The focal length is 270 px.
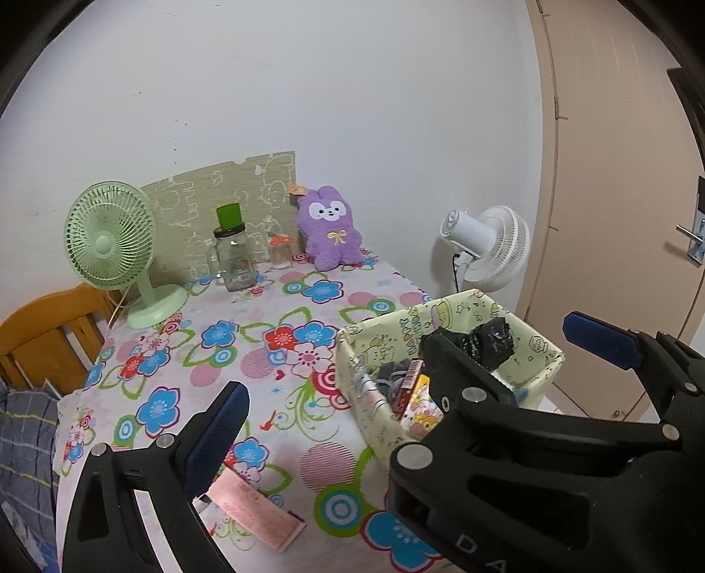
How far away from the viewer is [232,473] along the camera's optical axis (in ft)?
0.681

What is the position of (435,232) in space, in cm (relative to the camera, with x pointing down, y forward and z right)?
(-26.0, 88.2, 27.8)

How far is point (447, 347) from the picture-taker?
0.310ft

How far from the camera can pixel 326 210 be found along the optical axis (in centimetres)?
61.1

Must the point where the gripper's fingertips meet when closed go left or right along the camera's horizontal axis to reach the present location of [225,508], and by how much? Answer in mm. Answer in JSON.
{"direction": "left", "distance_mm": 119}

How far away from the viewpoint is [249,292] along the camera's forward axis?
55.7cm

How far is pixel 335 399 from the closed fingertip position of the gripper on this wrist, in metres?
0.203

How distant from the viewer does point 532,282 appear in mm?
1122

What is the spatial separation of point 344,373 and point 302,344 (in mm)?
159

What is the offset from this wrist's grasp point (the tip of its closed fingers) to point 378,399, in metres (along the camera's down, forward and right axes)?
(0.034, 0.066, 0.018)

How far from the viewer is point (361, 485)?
0.222 m

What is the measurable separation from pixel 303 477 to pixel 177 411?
0.201 m

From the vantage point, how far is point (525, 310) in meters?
1.204

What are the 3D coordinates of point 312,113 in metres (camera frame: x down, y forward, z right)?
(-0.492, 0.551, -0.108)

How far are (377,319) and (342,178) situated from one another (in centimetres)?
53.6

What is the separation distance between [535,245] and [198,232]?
1.328 meters

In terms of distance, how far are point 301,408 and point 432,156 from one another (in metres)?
0.796

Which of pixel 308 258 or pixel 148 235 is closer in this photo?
pixel 148 235

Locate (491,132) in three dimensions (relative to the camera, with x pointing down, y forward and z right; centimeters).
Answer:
(-65.0, 75.4, 50.2)

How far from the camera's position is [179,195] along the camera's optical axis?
522mm

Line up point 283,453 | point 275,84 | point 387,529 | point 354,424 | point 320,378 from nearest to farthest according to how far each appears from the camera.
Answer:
point 387,529 → point 283,453 → point 354,424 → point 320,378 → point 275,84

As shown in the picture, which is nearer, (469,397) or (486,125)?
(469,397)

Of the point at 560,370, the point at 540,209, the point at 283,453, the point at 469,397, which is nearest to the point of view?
the point at 469,397

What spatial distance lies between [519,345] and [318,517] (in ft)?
0.908

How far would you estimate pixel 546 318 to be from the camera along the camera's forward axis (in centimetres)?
108.5

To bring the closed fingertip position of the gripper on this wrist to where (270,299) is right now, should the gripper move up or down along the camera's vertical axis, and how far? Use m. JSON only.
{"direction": "up", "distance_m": 0.051}
